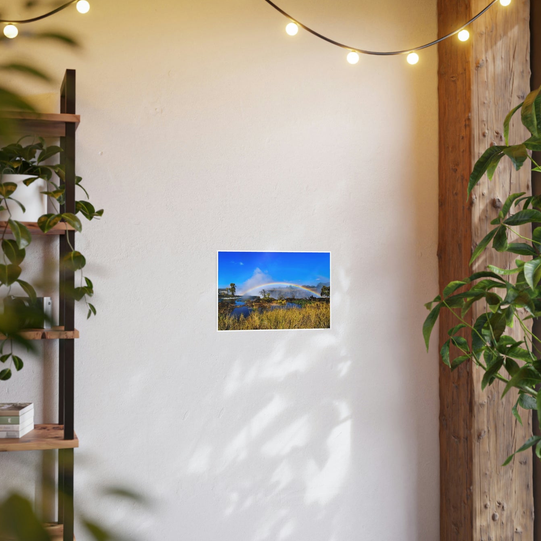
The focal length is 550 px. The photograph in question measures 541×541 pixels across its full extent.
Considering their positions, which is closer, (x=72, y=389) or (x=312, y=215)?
(x=72, y=389)

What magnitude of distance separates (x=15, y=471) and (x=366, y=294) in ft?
7.04

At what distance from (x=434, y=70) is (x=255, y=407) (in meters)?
2.20

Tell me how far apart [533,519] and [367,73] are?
2.61m

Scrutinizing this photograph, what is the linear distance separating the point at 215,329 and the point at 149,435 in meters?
0.61

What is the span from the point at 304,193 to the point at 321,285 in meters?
0.51

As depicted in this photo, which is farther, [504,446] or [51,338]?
[504,446]

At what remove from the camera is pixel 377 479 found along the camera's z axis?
121 inches

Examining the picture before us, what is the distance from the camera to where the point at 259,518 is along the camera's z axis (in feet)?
9.42

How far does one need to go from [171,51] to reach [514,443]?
2708mm

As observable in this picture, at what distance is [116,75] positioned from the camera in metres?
2.79

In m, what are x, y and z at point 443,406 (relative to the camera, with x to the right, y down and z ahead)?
(0.99, 0.78, 3.14)

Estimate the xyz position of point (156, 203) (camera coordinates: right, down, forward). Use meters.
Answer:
(-0.58, -0.34, 2.83)

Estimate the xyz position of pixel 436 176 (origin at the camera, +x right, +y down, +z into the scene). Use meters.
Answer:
(0.98, -0.55, 3.25)

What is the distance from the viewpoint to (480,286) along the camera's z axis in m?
2.25

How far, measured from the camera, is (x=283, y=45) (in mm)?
3032

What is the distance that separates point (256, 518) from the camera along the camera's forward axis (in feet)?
9.41

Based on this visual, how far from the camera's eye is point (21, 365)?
6.81 feet

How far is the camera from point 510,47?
9.86ft

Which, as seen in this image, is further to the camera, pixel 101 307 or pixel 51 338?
pixel 101 307

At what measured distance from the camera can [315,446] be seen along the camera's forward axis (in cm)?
298
